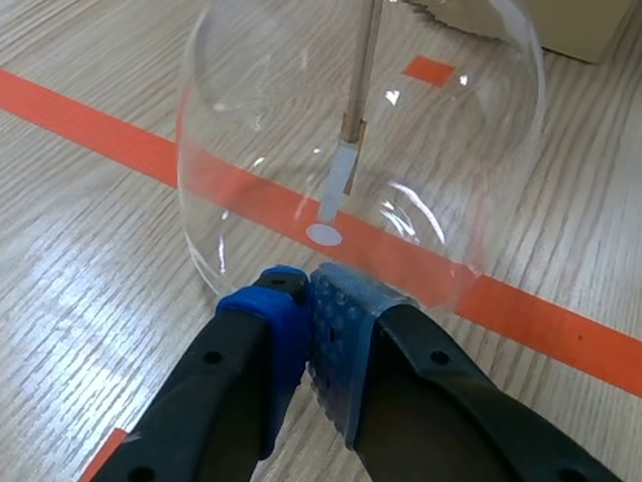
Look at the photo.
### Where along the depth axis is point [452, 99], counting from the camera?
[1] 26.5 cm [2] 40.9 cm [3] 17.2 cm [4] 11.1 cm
[1] 26.5 cm

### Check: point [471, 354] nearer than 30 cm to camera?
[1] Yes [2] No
[1] Yes

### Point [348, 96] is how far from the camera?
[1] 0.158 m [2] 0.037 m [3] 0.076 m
[1] 0.158 m

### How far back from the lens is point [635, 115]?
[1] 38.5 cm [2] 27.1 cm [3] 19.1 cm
[2] 27.1 cm

